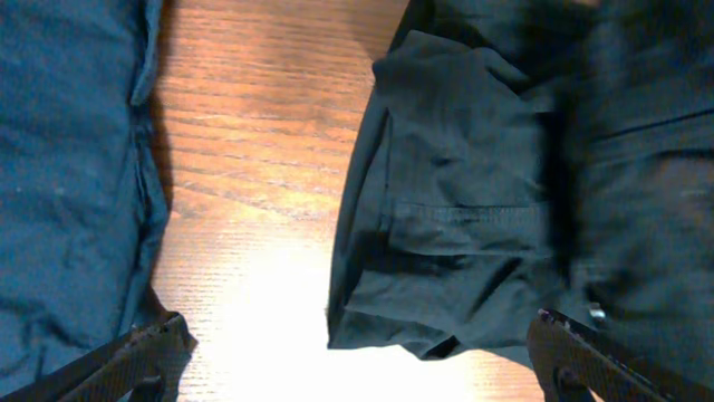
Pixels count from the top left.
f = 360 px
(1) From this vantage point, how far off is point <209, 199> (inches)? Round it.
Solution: 10 in
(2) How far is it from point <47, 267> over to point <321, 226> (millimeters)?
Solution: 159 mm
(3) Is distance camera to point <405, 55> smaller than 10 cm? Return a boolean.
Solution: false
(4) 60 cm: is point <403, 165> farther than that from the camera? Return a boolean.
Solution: false
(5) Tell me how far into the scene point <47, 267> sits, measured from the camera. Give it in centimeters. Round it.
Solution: 20 cm
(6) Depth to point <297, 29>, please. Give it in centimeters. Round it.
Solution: 25 cm
